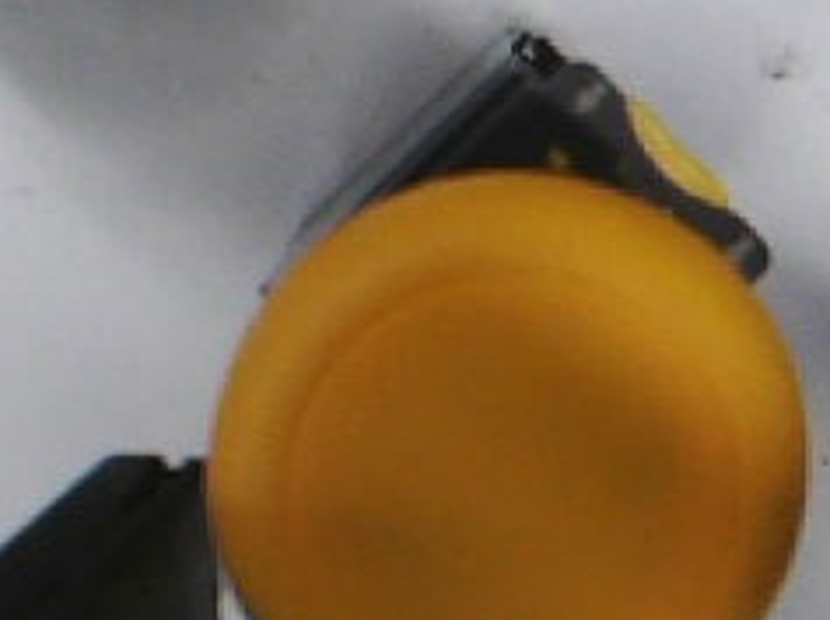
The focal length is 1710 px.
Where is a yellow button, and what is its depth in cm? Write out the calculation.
Position in the image: (506, 471)
Edges: (211, 464), (803, 464)
Size in pixels = 803 - 211 = 592 px
Physical size ≈ 3.8 cm
Distance = focal length * physical size / size in pixels = 1710 * 3.8 / 592 = 11.0 cm
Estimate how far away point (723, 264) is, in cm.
11.1
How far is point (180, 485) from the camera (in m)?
0.113
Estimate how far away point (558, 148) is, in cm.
14.9
